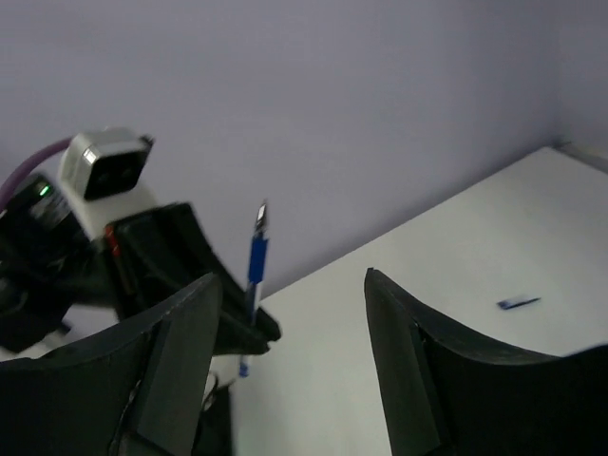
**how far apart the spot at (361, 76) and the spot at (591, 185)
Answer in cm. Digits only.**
40.7

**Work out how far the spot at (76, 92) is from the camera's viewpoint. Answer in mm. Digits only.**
510

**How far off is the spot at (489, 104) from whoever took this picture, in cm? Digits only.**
64.9

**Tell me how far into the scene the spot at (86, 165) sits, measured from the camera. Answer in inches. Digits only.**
8.9

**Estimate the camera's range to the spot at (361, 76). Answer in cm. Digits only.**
58.6

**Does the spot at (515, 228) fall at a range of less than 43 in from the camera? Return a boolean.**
True

